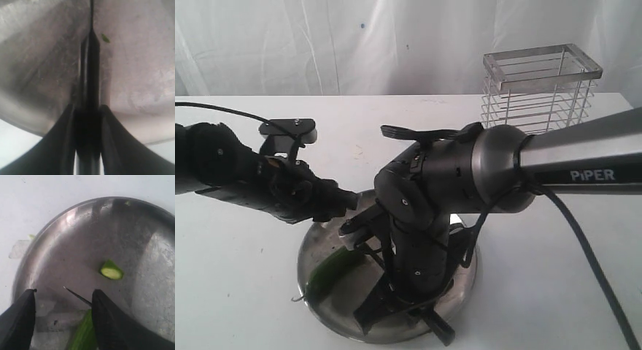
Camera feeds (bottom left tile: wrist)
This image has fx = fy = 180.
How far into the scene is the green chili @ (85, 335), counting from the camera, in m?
About 0.167 m from the camera.

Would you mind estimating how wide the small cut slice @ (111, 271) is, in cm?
The small cut slice @ (111, 271): about 1.6 cm.

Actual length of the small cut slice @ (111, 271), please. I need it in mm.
24 mm.

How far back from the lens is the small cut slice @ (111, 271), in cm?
I'd say 19.0 cm.

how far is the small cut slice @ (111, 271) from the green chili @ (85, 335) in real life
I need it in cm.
6.9 cm

